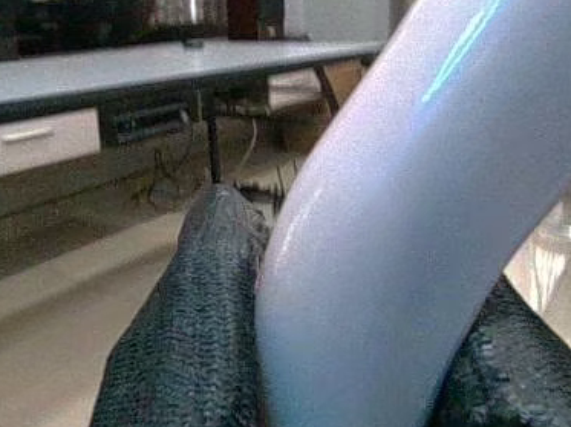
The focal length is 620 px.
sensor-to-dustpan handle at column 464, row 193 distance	62 millimetres
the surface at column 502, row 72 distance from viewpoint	61 millimetres
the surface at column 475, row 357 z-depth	65 millimetres
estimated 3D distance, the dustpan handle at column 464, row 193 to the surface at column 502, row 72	13 millimetres
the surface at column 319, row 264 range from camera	65 millimetres
